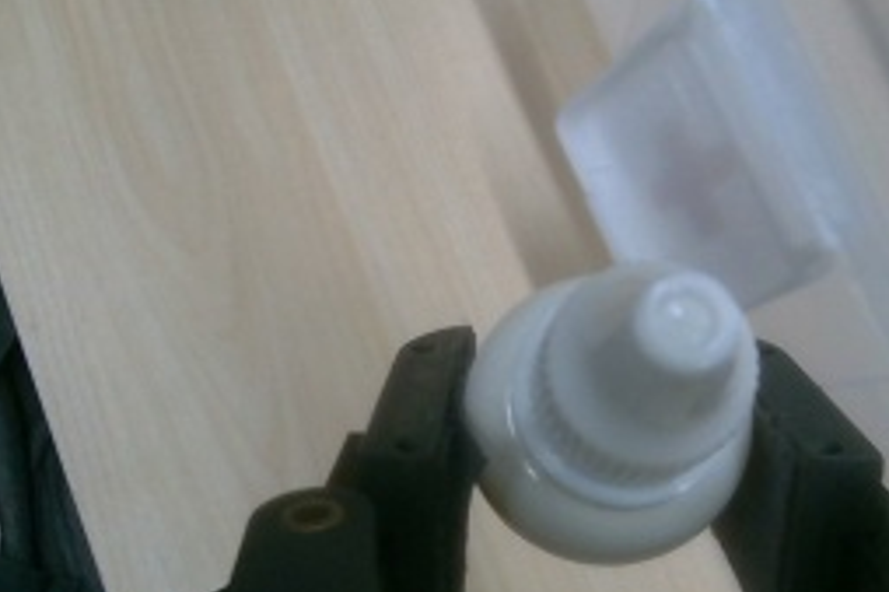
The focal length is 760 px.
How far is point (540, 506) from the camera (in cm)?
8.3
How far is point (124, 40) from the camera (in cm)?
25.4
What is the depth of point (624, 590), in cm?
23.8
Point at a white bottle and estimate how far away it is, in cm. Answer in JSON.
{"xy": [610, 397], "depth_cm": 7.4}
